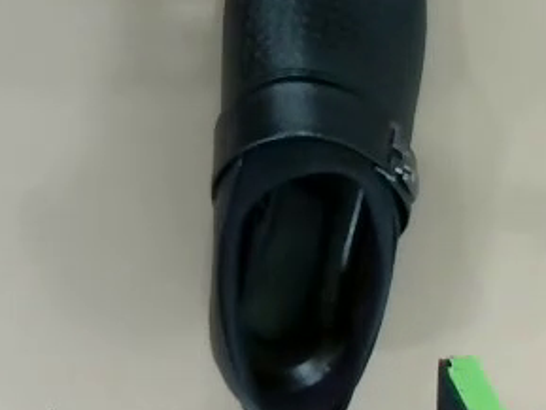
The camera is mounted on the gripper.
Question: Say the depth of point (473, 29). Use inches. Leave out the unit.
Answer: 12.5

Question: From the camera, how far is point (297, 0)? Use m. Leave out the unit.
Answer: 0.246

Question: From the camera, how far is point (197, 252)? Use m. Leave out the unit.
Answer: 0.341

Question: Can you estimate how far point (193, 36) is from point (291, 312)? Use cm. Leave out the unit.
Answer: 13.2

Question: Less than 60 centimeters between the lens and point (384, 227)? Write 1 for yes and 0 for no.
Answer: 1

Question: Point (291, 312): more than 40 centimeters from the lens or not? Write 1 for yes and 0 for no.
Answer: 0

